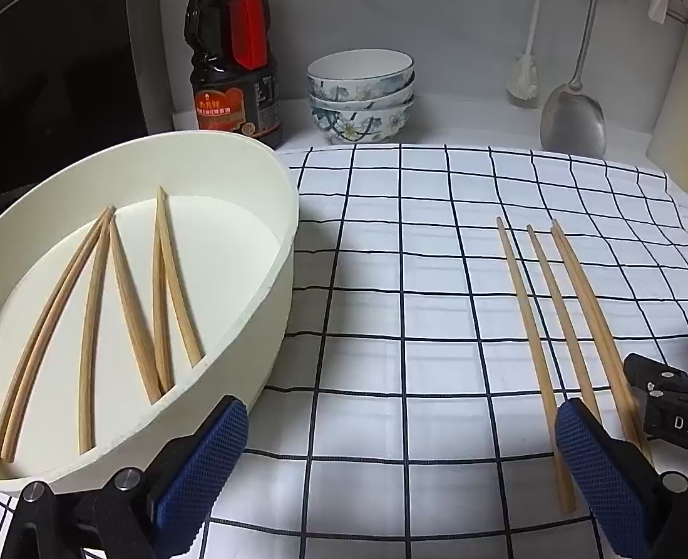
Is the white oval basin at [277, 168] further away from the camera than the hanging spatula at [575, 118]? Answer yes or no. no
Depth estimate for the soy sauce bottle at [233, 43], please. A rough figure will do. about 332 mm
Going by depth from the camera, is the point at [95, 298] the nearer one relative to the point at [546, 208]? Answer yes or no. yes
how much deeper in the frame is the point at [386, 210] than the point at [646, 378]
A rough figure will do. about 167 mm
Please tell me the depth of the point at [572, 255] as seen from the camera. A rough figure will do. about 270 mm
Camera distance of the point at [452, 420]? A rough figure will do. about 185 mm
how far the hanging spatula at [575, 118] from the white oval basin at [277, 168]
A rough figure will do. about 356 mm
